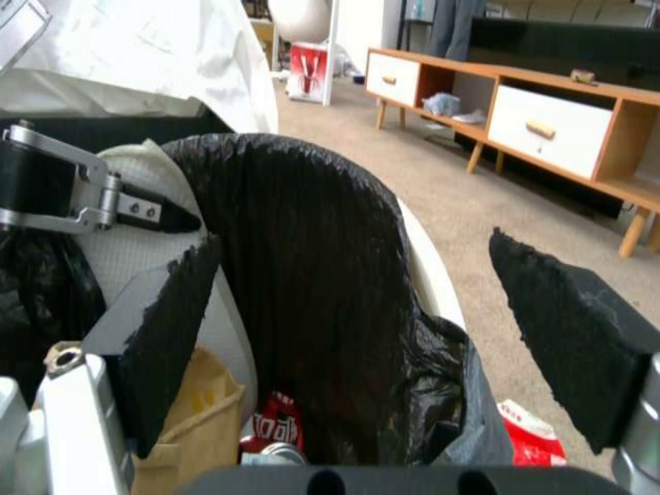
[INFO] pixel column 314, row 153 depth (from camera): 9.4 inches.
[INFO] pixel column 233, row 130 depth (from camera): 20.7 inches.
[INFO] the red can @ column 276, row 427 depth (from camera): 12.9 inches.
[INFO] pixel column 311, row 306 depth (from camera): 11.0 inches.
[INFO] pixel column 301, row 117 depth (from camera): 85.0 inches.
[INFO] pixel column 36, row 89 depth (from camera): 17.0 inches.
